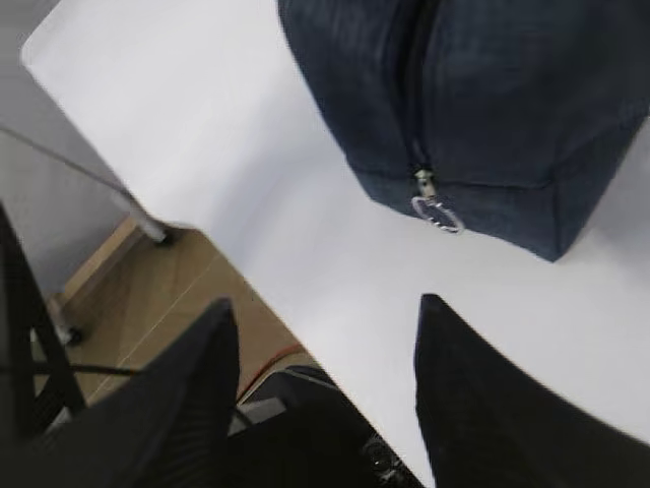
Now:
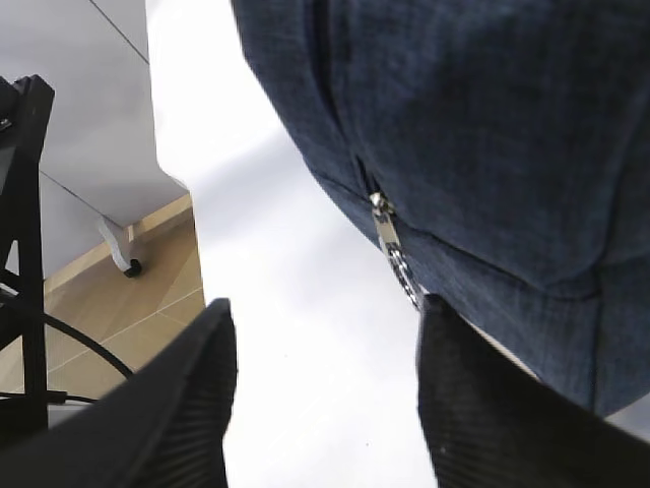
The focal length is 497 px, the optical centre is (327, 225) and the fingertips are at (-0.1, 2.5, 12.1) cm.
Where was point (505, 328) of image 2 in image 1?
[503, 221]
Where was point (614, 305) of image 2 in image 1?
[561, 183]
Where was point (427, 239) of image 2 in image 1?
[456, 186]
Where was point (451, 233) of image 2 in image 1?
[474, 177]
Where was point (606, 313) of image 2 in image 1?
[560, 188]
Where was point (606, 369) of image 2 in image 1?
[562, 219]
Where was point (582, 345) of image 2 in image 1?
[549, 210]
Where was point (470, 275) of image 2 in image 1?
[482, 197]
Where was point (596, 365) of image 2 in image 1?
[558, 220]
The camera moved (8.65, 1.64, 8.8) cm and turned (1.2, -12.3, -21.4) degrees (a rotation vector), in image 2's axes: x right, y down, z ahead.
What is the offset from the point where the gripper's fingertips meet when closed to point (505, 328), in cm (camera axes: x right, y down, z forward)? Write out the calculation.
In image 1: (503, 221)
Lens distortion: small
Without the rotation = (503, 221) rotated by (-1.2, 12.3, 21.4) degrees = (618, 324)
Shift in x = 618 - 505 = 113 px
Pixels from centre = 618 - 327 = 291 px
Depth = (focal length · move right - pixels from centre · move ahead) / shift = (497 · 8.65 - 291 · 8.8) / 113 = (4299.05 - 2560.8) / 113 = 1738.25 / 113 = 15.4 cm
Right of the camera = (x - centre x) · depth / focal length = (505 - 327) · 15.4 / 497 = 5.5 cm
Down from the camera = (y - centre y) · depth / focal length = (328 - 225) · 15.4 / 497 = 3.2 cm
Offset = (right, down, depth) - fingertips = (5.5, 3.2, 15.4) - (-0.1, 2.5, 12.1) = (5.6, 0.7, 3.3) cm
Between the fingers? no
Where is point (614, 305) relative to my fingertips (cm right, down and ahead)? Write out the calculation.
In image 1: (561, 183)
Lens distortion: small
Without the rotation = (561, 183) rotated by (-1.2, 12.3, 21.4) degrees = (703, 310)
Shift in x = 703 - 614 = 89 px
Pixels from centre = 703 - 327 = 376 px
Depth = (focal length · move right - pixels from centre · move ahead) / shift = (497 · 8.65 - 376 · 8.8) / 89 = (4299.05 - 3308.8) / 89 = 990.25 / 89 = 11.1 cm
Right of the camera = (x - centre x) · depth / focal length = (614 - 327) · 11.1 / 497 = 6.4 cm
Down from the camera = (y - centre y) · depth / focal length = (305 - 225) · 11.1 / 497 = 1.8 cm
Offset = (right, down, depth) - fingertips = (6.4, 1.8, 11.1) - (-0.1, 2.5, 12.1) = (6.5, -0.7, -1.0) cm
Between the fingers? no
